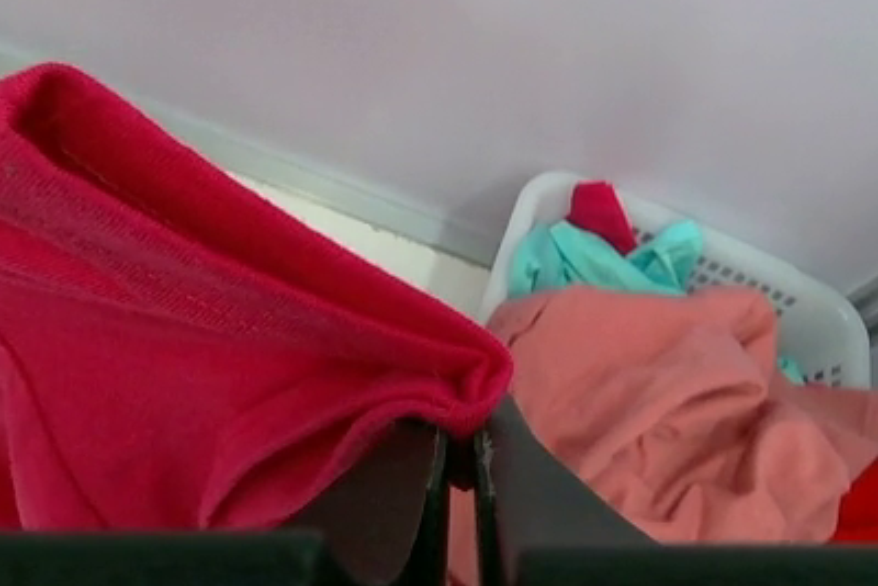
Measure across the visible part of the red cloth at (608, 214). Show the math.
True size ≈ 4.7 cm
Edge pixels: (573, 194), (632, 228)
Apparent size = √((632 - 573)² + (228 - 194)²) = 68 px
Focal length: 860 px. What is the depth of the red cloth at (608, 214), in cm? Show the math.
Distance = focal length × true size / apparent size = 860 × 4.7 / 68 = 59.4 cm
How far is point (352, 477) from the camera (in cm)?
9.4
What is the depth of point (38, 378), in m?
0.152
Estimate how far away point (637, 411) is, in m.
0.398
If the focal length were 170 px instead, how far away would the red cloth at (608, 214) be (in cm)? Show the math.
Distance = focal length × true size / apparent size = 170 × 4.7 / 68 = 11.8 cm
